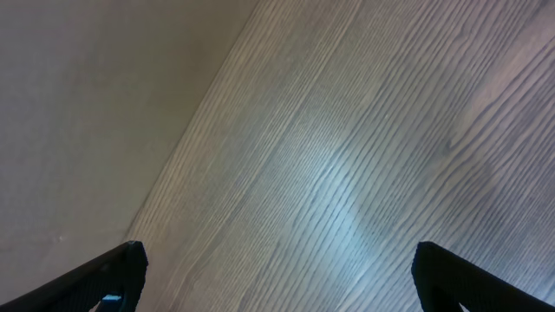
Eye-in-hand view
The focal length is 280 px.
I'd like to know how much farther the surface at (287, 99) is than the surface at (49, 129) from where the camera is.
~12.2 cm.
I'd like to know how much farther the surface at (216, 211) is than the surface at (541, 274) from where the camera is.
~15.4 cm.
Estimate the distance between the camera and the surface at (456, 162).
~35.8 cm.
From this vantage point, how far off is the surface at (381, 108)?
~39.6 cm.
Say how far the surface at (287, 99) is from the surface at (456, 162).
~25.1 cm.
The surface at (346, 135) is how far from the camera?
~41.0 cm.
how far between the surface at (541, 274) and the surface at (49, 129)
~58.9 cm.
